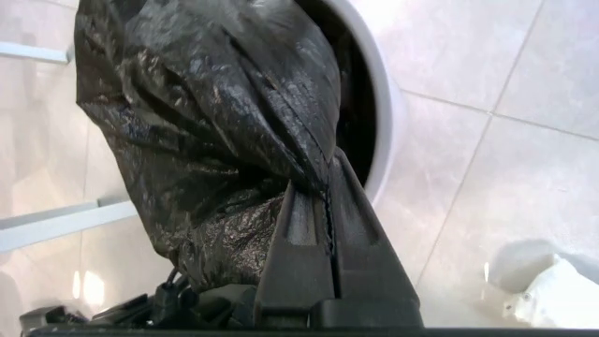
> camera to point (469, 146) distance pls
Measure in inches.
18.0
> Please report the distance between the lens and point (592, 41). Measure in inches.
15.5
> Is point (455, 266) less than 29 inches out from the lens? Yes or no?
yes
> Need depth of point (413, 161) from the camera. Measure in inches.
19.1
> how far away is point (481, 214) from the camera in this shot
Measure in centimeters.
45.9
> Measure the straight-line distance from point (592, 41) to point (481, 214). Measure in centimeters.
27.0
